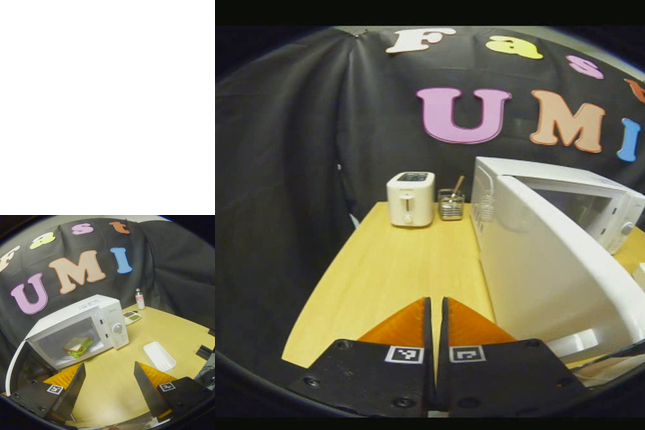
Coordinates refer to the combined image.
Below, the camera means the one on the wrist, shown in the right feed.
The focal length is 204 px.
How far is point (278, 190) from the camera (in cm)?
44.3
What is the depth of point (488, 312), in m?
0.323
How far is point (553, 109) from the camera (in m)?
0.537
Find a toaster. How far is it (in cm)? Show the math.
Position in the image: (411, 198)
Edges: (387, 199), (433, 199)
Span in the image = 433 − 387 = 46 px
Physical span ≈ 12.9 cm
Depth = focal length × physical span / span in the image = 204 × 12.9 / 46 = 57.2 cm
